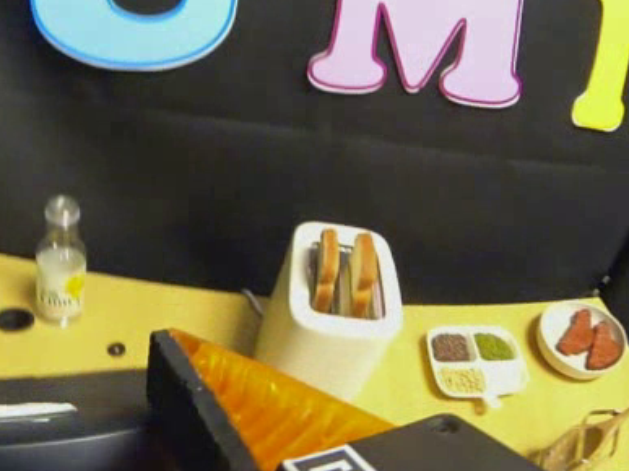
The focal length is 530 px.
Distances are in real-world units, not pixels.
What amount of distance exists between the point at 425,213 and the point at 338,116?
0.228 meters

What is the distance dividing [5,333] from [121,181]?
11.41 inches

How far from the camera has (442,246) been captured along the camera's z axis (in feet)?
2.788

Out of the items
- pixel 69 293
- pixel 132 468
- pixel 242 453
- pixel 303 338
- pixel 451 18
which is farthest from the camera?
pixel 451 18

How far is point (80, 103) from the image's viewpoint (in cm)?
62.1

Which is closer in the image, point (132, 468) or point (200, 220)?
point (132, 468)

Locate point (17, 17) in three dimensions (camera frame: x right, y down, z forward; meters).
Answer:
(-0.379, -0.332, 0.546)

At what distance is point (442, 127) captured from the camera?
74.7 centimetres

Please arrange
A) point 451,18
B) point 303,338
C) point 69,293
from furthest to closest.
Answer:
point 451,18
point 69,293
point 303,338

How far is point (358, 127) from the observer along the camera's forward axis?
72.1cm

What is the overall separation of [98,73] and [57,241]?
0.260 metres

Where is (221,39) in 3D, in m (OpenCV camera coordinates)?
(-0.108, -0.284, 0.624)

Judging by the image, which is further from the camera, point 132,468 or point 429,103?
point 429,103

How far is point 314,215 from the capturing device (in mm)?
776

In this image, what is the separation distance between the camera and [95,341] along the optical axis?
61.4 cm

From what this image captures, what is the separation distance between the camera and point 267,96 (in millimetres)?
672

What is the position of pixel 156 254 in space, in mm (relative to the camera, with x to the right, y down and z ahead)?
(-235, 33, 761)

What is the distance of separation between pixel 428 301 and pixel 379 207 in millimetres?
238

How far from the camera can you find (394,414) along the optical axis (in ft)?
2.034

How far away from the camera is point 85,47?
58.8cm

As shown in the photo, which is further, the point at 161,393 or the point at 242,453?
the point at 161,393

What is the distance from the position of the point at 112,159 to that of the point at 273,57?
0.274 metres

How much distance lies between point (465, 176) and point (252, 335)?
1.333 ft
